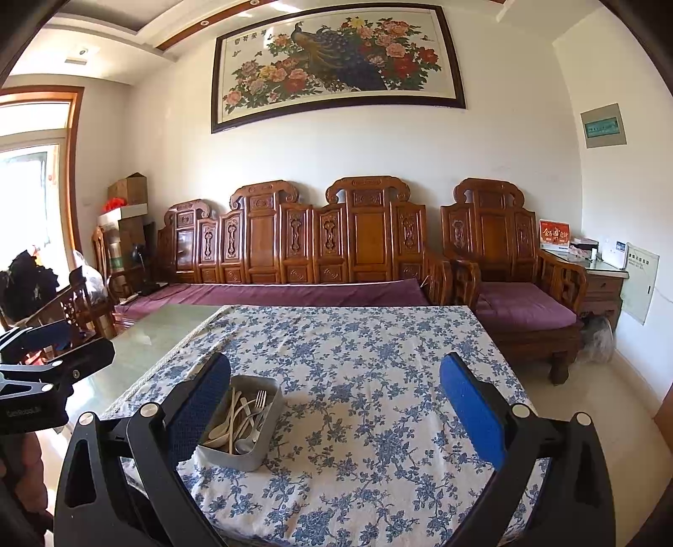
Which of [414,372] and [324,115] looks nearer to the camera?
[414,372]

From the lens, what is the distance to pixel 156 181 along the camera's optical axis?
177.8 cm

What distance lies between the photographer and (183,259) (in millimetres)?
1829

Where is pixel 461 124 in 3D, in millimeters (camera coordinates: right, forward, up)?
(819, 1301, 1037)

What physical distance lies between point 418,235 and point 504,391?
117.8 centimetres

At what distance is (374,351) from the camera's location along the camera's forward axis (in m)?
0.680

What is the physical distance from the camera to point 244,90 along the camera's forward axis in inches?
56.29

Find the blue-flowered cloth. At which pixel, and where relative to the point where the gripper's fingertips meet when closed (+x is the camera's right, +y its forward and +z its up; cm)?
(358,357), offset (6.0, 53.3, -15.6)

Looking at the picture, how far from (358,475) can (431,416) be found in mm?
192

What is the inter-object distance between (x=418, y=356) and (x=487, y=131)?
1567mm

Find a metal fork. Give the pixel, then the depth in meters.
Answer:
[259, 399], 0.495 meters

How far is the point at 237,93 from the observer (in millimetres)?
1443

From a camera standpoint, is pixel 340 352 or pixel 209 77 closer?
pixel 340 352

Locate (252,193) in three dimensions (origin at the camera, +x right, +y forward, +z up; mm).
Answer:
(-571, 1648, 626)

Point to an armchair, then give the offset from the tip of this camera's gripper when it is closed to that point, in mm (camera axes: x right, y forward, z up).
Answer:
(525, 303), offset (954, 909, -61)

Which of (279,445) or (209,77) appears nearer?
(279,445)

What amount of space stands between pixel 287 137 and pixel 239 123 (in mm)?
408

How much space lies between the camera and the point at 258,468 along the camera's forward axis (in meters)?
0.344

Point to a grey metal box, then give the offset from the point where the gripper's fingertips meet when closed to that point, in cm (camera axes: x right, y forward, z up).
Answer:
(218, 452), offset (-18.8, 19.1, -23.3)

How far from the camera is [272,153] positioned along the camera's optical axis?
158.2cm

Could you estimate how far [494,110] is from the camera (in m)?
1.208
